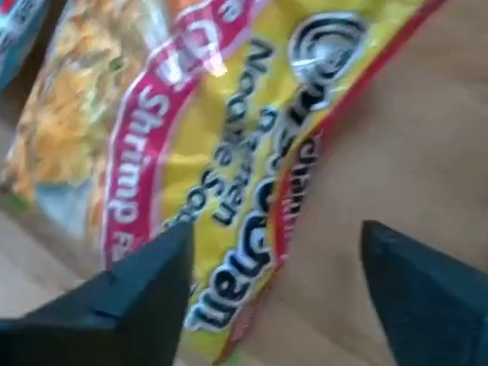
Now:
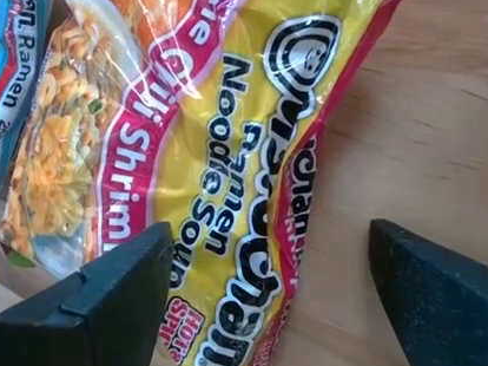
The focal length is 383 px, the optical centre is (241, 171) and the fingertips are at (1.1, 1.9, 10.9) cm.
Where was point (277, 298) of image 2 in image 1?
[268, 271]
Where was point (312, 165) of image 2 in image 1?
[313, 151]
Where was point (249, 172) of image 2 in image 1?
[260, 154]
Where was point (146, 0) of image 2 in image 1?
out of view
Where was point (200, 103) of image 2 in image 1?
[222, 80]
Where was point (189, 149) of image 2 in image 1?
[206, 122]
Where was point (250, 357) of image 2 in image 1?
[235, 319]
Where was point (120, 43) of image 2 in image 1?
[148, 5]
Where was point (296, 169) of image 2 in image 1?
[298, 153]
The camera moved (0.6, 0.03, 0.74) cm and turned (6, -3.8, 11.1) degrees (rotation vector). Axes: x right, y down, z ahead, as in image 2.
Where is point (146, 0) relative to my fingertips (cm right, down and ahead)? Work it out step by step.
In image 1: out of view, so can't triangulate
Depth ≈ 10.4 cm
Right of the camera = (x - centre x) × depth / focal length = (146 - 241) × 10.4 / 383 = -2.6 cm
Down from the camera = (y - centre y) × depth / focal length = (0 - 171) × 10.4 / 383 = -4.6 cm
Offset = (right, down, depth) - fingertips = (-2.6, -4.6, 10.4) - (1.1, 1.9, 10.9) = (-3.7, -6.5, -0.5) cm
Between the fingers? no
